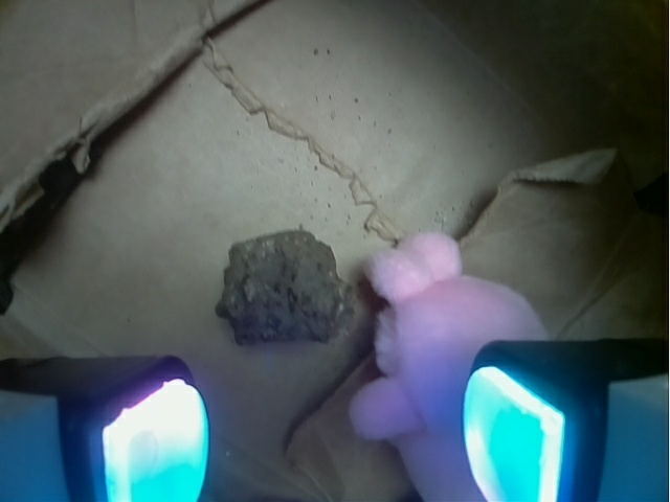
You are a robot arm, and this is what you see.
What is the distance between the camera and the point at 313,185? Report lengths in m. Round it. 0.11 meters.
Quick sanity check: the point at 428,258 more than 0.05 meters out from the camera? Yes.
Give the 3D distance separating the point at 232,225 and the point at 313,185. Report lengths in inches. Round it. 1 inch.
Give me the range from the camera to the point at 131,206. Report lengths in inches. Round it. 4 inches.
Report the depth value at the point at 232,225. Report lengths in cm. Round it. 11 centimeters.
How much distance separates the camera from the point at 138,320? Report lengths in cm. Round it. 11 centimeters.
